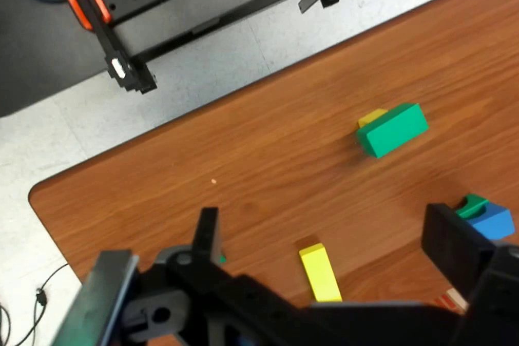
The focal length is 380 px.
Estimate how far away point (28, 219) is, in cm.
113.4
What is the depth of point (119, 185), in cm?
40.6
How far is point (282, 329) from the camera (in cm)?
7.9
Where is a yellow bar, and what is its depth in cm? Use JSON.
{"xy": [312, 254], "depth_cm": 44.2}
